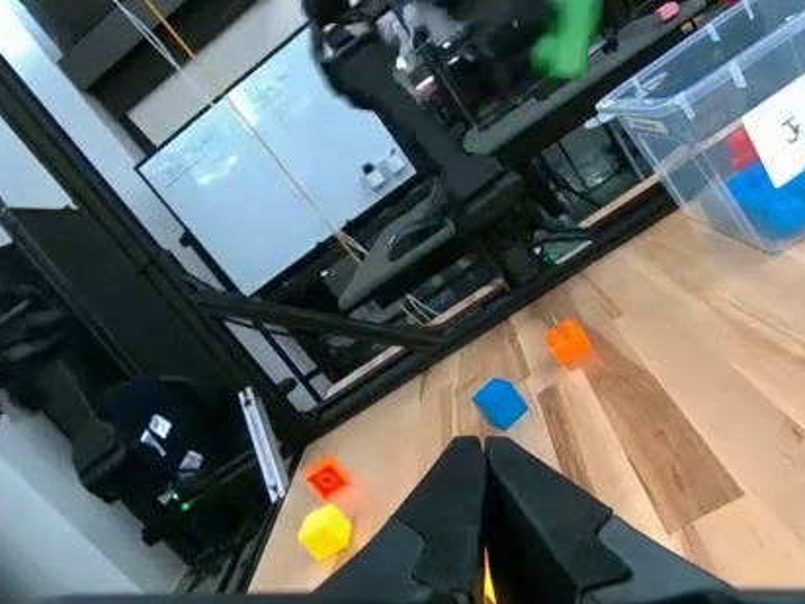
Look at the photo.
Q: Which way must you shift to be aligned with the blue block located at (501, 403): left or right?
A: Right
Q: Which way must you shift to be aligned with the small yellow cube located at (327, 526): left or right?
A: Left
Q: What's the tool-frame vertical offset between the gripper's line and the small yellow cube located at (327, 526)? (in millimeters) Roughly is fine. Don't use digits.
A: Down: two hundred fifty-eight millimetres
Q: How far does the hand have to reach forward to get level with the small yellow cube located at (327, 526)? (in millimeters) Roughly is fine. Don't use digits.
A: Three hundred forty millimetres
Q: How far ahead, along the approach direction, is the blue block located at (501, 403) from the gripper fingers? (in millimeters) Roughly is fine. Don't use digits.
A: Three hundred ninety millimetres
